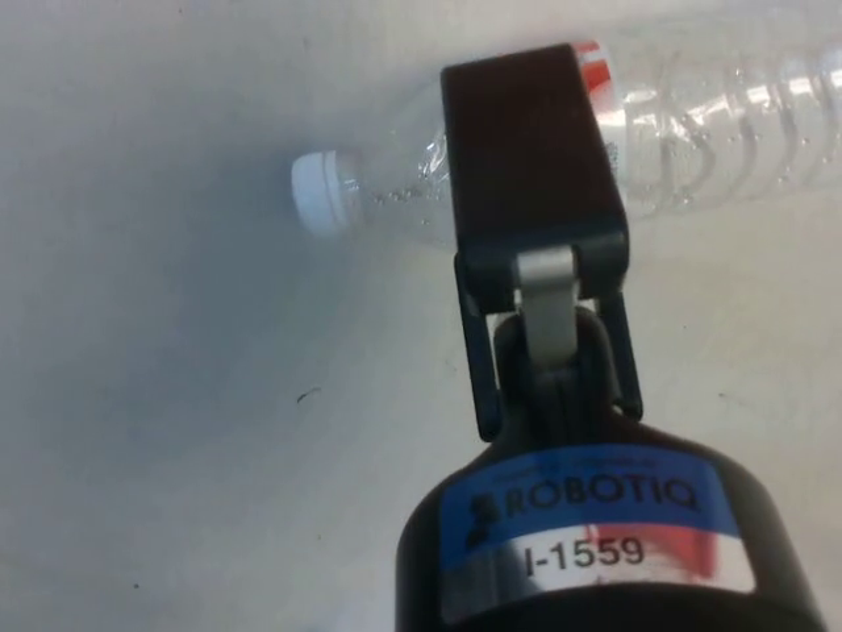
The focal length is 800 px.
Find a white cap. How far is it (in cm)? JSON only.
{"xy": [317, 187], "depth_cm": 29.9}
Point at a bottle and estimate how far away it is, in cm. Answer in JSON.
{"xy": [717, 108], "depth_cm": 26.9}
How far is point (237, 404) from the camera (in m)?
0.428
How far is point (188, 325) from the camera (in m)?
0.392
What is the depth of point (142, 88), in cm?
31.4
